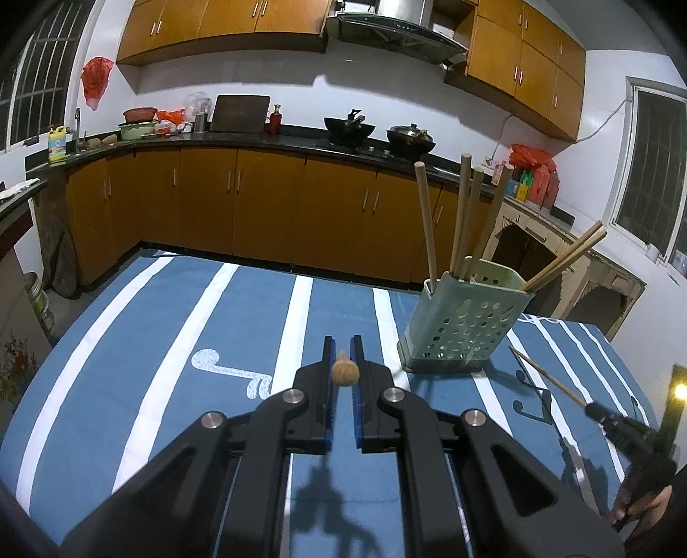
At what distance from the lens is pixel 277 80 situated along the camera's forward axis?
1.43m

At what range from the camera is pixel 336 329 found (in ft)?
1.17

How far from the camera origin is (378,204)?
139.5 centimetres

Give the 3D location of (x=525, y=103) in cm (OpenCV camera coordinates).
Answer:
(123.9, -120.1, 116.3)

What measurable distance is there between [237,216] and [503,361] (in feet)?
4.77

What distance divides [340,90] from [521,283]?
5.961 feet

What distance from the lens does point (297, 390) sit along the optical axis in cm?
7.8

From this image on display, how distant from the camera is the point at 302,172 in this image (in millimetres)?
1292

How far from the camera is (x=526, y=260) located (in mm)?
1566

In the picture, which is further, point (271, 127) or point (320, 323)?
point (271, 127)

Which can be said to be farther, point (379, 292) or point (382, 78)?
point (382, 78)

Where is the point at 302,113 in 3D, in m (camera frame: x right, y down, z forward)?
(-0.289, -1.168, 1.577)

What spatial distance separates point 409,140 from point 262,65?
1.20 metres

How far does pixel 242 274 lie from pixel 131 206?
1543 millimetres

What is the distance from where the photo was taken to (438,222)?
144.9 centimetres

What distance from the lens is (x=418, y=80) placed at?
1.44 metres

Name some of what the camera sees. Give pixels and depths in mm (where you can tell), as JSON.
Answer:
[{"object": "blue striped cloth", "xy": [172, 344], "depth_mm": 263}, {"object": "wooden utensil", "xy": [344, 372]}, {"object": "pale green perforated holder", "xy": [464, 322], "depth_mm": 273}]

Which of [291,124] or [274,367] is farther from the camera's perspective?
[291,124]
